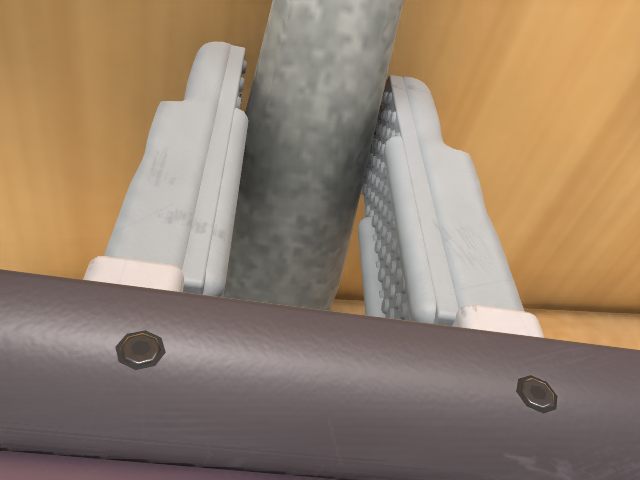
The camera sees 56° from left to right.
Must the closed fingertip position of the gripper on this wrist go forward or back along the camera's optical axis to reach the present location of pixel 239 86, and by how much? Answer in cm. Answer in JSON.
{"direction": "back", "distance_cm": 2.2}

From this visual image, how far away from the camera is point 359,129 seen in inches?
5.10

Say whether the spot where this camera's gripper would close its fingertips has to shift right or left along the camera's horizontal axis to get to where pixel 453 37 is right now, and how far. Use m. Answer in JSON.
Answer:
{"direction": "right", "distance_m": 0.041}

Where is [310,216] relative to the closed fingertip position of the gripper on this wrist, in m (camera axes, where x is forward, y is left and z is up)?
(-0.010, -0.001, -0.026)

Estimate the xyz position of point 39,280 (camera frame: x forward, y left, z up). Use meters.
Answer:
(0.065, 0.030, -0.004)

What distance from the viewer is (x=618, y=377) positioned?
7.2 cm

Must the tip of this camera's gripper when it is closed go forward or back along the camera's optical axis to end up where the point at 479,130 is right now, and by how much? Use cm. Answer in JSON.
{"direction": "forward", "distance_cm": 4.8}

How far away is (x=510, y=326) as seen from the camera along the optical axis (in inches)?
3.40

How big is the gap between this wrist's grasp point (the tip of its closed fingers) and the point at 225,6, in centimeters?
3.8

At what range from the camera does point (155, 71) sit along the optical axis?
0.561 ft

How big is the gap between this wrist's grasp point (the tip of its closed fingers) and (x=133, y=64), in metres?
0.06

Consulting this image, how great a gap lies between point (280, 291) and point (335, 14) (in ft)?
0.23

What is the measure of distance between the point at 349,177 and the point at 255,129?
0.077 feet

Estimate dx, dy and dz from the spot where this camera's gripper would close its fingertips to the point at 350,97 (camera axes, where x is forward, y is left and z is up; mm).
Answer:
(-27, -9, -3)

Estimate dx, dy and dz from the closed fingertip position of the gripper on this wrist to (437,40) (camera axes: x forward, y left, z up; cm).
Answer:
(2.3, -3.7, 2.5)

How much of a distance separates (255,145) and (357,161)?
0.02 metres

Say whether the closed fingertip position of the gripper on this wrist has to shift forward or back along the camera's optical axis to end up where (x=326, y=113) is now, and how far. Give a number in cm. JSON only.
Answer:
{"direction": "back", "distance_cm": 2.6}

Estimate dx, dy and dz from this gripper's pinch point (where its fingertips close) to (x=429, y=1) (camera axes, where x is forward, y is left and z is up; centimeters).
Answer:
(1.4, -3.3, 3.3)

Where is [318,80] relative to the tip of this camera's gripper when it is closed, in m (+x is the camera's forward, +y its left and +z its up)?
(-0.031, -0.003, 0.000)

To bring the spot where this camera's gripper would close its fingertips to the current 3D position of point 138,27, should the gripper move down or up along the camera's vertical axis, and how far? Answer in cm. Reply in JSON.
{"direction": "up", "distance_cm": 2.5}
